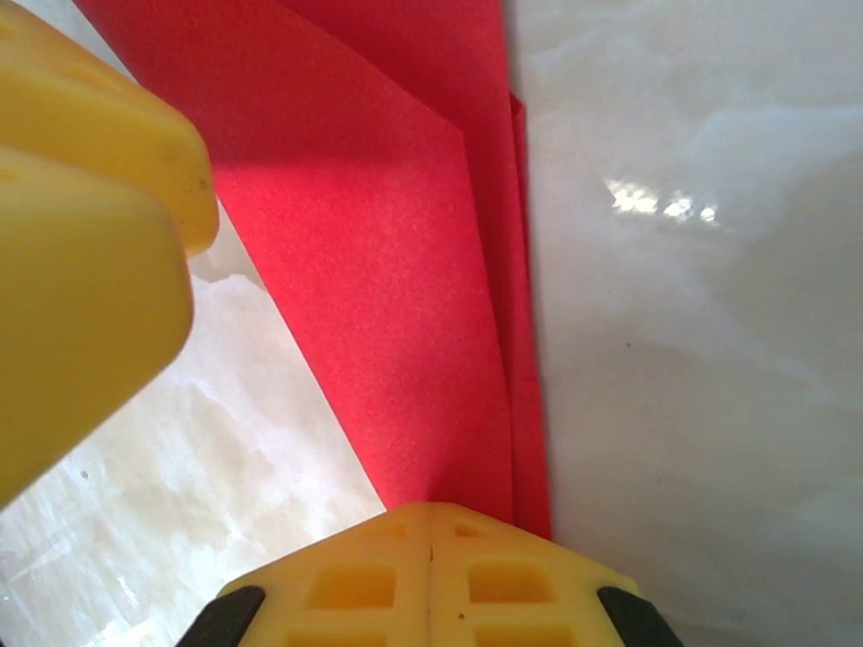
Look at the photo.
What tool-frame translation puts the tip on the red paper at (x=382, y=235)?
A: left 0.3 in, then down 1.9 in, then forward 0.5 in B: left 0.3 in, then up 1.9 in, then forward 0.5 in
Answer: B
